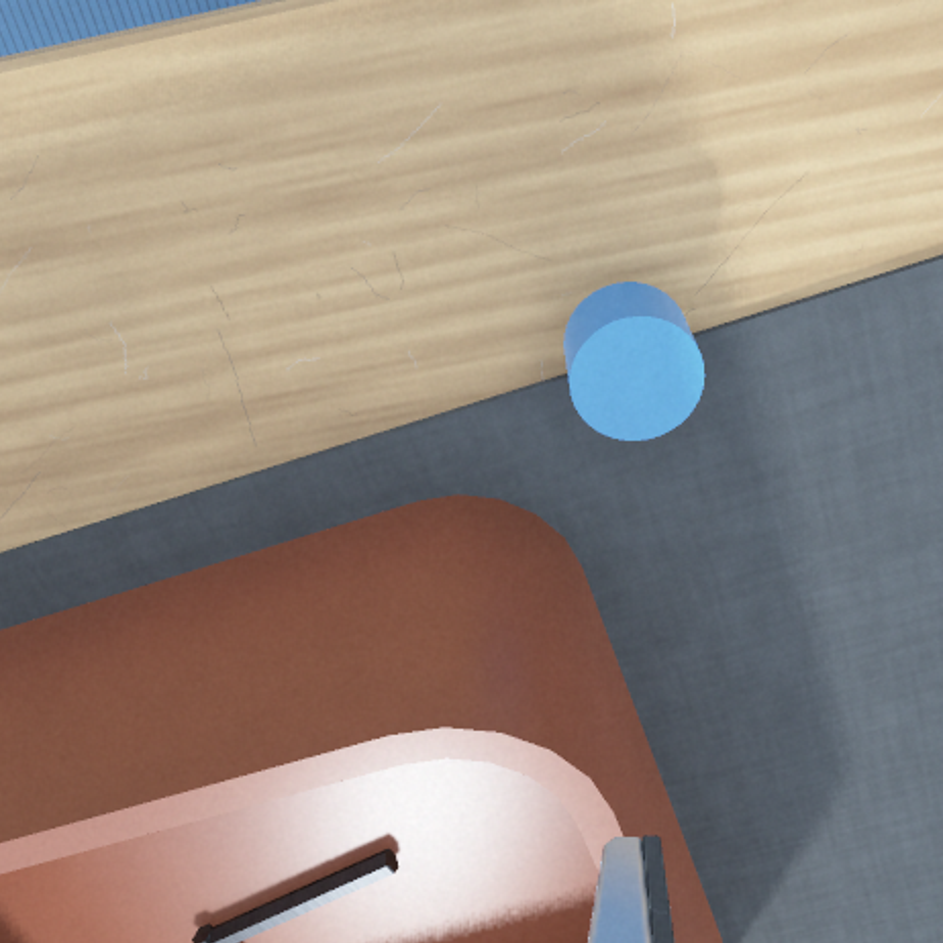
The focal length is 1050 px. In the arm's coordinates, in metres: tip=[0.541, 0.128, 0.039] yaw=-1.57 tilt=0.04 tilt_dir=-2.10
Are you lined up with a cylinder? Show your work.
Cylinder: at (631, 362)
Where the gripper would land: (681, 357)
Error right in the picture ≈ -0.011 m
Error up in the picture ≈ -0.002 m
Picture right, in the arm's axes = (cos(yaw), sin(yaw)) = (cos(-1.57), sin(-1.57)) = (0.001, -1.000)
Picture up, in the arm's axes = (-sin(yaw), cos(yaw)) = (1.000, 0.001)
Move = error right × picture right + error up × picture up = -0.011 × (0.001, -1.000) + (-0.002) × (1.000, 0.001) = (-0.002, 0.011) m
Goal = tip + move = (0.541, 0.128) + (-0.002, 0.011) = (0.539, 0.139) m
Distance to move = √((-0.002)² + 0.011²) = 0.011 m
Lined up (within 0.02 m)? 0.011 < 0.02, so yes
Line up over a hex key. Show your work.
Hex key: at (284, 911)
Where the gripper would land: (681, 357)
Error right in the picture ≈ -0.108 m
Error up in the picture ≈ -0.197 m
Picture right, in the arm's axes = (cos(yaw), sin(yaw)) = (cos(-1.57), sin(-1.57)) = (0.001, -1.000)
Picture up, in the arm's axes = (-sin(yaw), cos(yaw)) = (1.000, 0.001)
Move = error right × picture right + error up × picture up = -0.108 × (0.001, -1.000) + (-0.197) × (1.000, 0.001) = (-0.197, 0.108) m
Goal = tip + move = (0.541, 0.128) + (-0.197, 0.108) = (0.344, 0.236) m
Distance to move = √((-0.197)² + 0.108²) = 0.225 m
Lined up before the move (within 0.02 m)? 0.225 ≥ 0.02, so no
